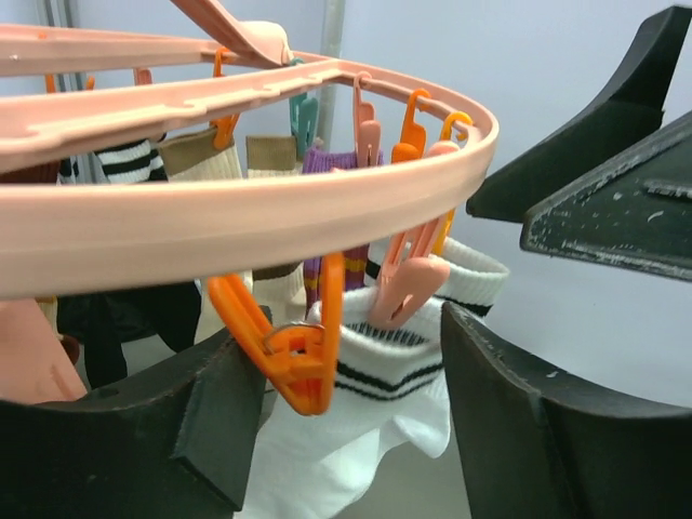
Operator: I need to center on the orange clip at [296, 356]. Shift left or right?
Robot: left
